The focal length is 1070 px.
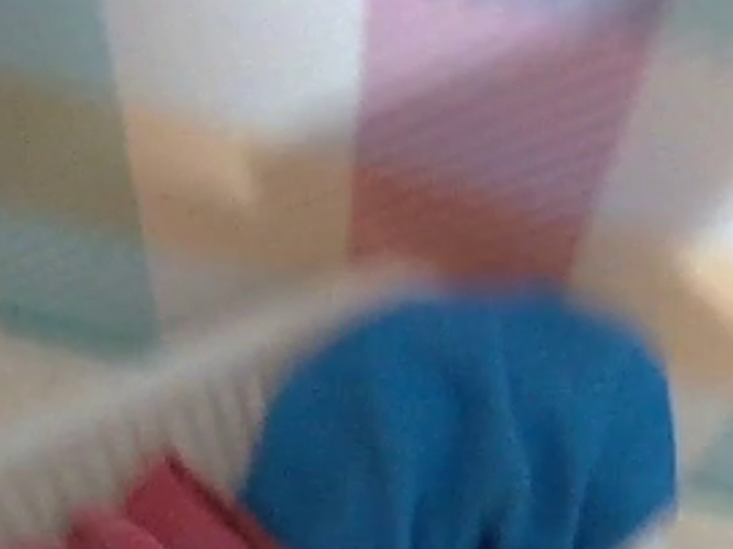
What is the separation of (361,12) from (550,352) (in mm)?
130

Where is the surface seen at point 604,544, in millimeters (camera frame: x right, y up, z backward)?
(83, -95, -364)

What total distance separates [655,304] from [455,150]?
0.104m

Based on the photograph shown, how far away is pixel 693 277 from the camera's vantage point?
0.385m

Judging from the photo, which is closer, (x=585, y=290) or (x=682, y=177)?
(x=682, y=177)

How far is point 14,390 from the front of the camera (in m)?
0.518

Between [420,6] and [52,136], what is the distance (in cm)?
17.0

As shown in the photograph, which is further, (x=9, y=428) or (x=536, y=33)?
(x=9, y=428)

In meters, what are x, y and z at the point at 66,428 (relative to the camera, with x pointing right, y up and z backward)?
(-0.103, -0.054, -0.385)

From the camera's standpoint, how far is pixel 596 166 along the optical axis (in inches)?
13.94

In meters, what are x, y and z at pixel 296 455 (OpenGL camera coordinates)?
(-0.023, -0.062, -0.371)

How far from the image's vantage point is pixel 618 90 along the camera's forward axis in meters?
0.325

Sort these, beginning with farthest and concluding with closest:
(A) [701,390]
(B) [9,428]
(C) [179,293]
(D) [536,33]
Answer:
1. (C) [179,293]
2. (A) [701,390]
3. (B) [9,428]
4. (D) [536,33]

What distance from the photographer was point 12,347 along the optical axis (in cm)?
53.1

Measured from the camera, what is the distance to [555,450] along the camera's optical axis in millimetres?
353

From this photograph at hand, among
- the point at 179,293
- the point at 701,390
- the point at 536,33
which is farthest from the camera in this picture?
the point at 179,293

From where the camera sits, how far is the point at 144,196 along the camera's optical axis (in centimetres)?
43.6

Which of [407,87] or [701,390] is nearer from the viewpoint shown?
[407,87]

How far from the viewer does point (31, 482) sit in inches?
15.46

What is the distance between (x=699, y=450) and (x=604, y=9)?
0.253 meters

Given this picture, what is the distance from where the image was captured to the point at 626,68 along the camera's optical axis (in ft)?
1.039

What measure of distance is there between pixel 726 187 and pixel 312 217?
6.25 inches

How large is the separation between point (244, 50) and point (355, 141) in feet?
0.163
